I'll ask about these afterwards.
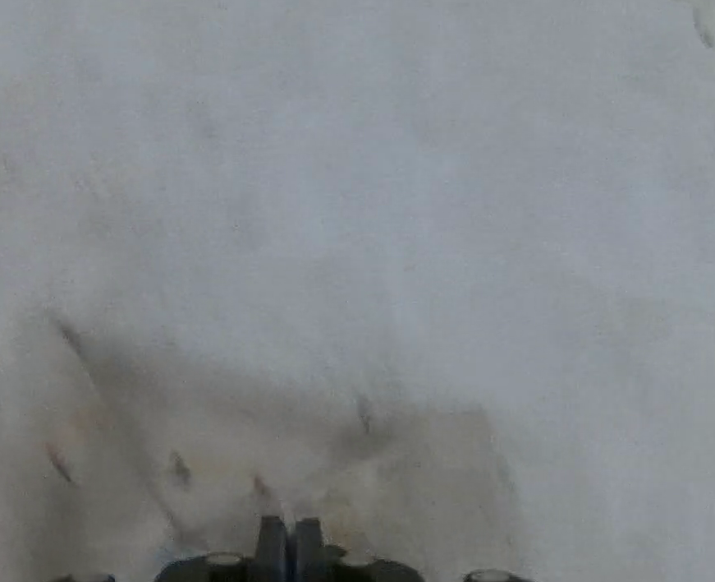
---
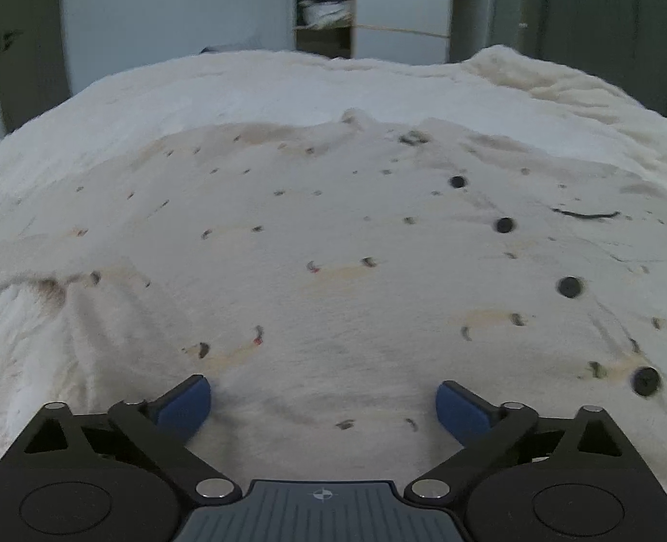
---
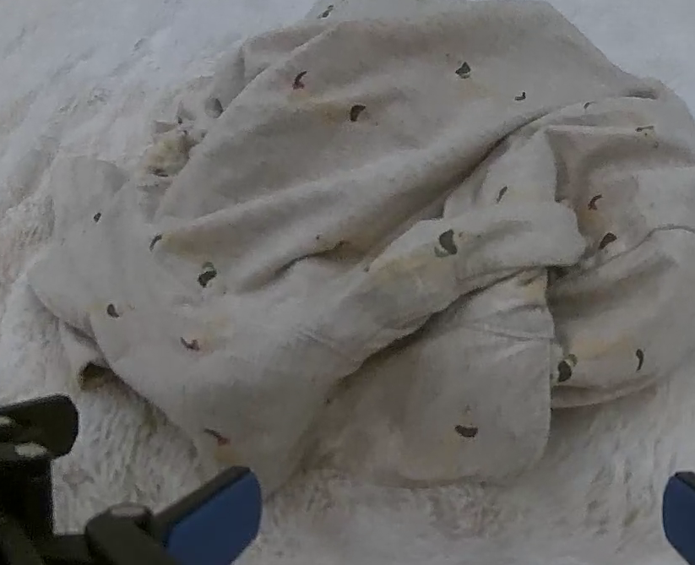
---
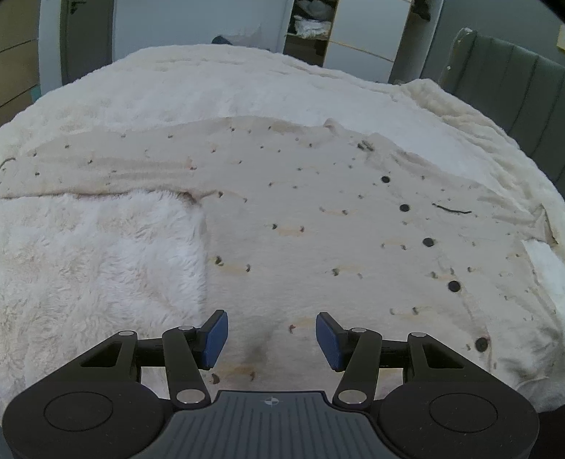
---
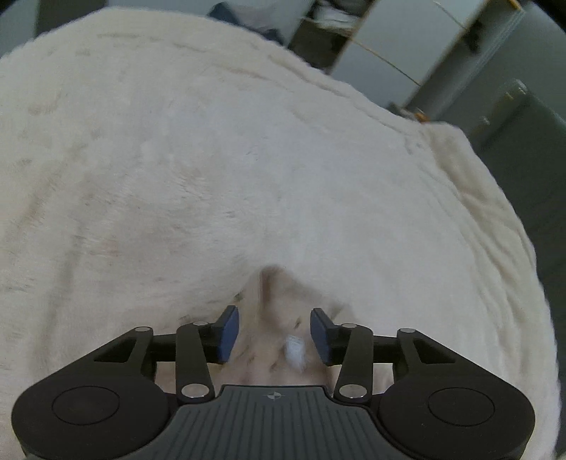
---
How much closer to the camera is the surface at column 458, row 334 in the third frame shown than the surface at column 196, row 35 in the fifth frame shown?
0.389 metres
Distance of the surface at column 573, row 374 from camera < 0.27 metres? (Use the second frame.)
Yes
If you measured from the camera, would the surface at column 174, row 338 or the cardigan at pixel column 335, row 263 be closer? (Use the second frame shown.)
The surface at column 174, row 338
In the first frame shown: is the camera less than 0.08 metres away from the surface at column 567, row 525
No
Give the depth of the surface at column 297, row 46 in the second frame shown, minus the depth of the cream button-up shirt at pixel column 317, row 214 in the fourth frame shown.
1.487 metres
